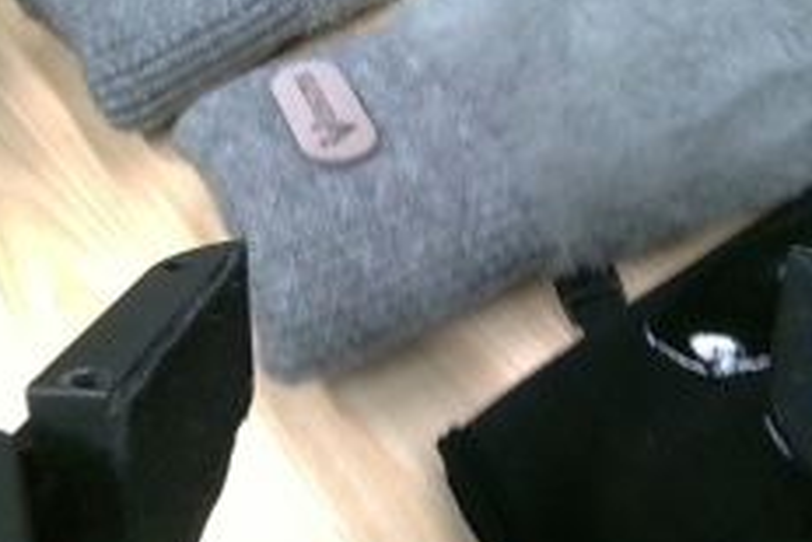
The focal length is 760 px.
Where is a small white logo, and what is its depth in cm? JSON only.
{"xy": [320, 106], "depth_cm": 16.7}
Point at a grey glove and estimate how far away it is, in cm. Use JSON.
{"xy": [645, 68], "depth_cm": 16.2}
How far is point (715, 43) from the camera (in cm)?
16.2
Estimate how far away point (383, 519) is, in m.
0.149
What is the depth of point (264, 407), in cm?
16.6
